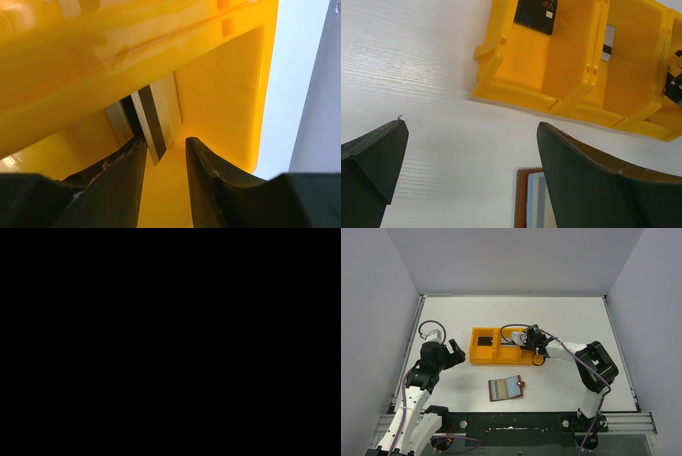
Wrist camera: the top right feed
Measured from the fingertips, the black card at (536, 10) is 241mm away.
